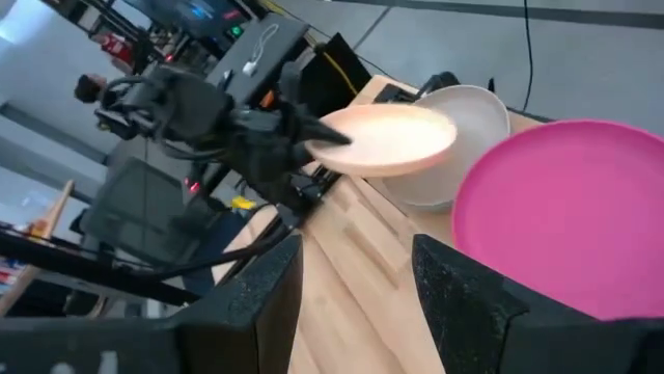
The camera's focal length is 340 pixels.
What's the remaining forward stroke to the tan plate seen at (402,134)?
A. 36 centimetres
B. 77 centimetres
Answer:
A. 36 centimetres
What's the sideways correction so the jaws line up with the tan plate seen at (402,134)?
A. left: 9 centimetres
B. right: 9 centimetres
Answer:
B. right: 9 centimetres
